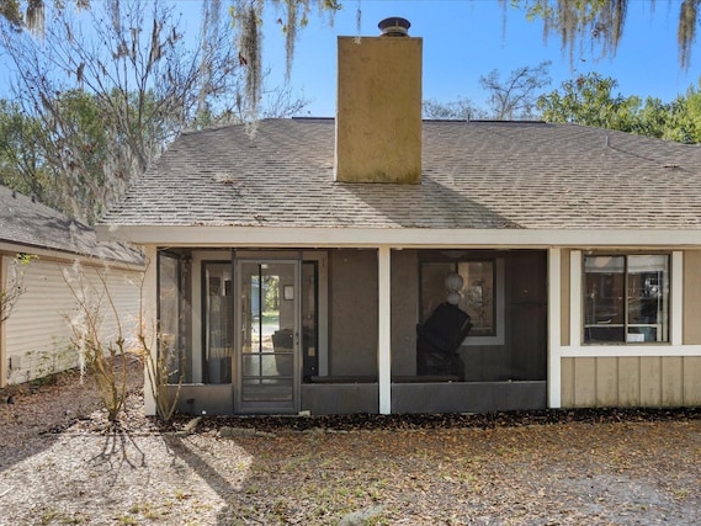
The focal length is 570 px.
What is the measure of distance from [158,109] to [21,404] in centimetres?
1059

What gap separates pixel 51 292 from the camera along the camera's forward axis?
35.6 feet

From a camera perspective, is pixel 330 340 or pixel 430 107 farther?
pixel 430 107

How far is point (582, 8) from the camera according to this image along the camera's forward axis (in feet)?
18.1

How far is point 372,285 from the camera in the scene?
875 cm

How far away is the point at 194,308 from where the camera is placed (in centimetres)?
810

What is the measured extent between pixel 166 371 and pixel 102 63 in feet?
39.7

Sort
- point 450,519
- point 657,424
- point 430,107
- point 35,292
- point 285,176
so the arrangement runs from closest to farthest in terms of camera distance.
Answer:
point 450,519, point 657,424, point 285,176, point 35,292, point 430,107

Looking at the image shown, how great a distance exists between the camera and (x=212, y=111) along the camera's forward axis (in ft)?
57.2

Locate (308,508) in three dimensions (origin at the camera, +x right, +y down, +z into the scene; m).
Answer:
(-0.31, 1.83, 4.26)

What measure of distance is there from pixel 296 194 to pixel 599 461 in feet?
15.8

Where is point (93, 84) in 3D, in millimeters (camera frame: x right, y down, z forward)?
(-7131, -4951, 15916)

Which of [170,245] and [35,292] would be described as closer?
[170,245]

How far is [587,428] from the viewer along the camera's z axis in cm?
657

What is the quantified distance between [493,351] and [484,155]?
331cm

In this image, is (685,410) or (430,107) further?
(430,107)

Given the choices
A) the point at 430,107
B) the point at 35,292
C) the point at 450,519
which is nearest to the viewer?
the point at 450,519

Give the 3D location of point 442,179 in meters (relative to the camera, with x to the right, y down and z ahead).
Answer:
(1.40, -1.26, 8.57)

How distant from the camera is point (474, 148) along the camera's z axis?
10047 millimetres

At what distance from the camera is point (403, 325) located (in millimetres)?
8744

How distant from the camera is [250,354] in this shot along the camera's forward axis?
7.24m

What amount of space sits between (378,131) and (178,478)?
550cm

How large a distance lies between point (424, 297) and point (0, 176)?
21455mm
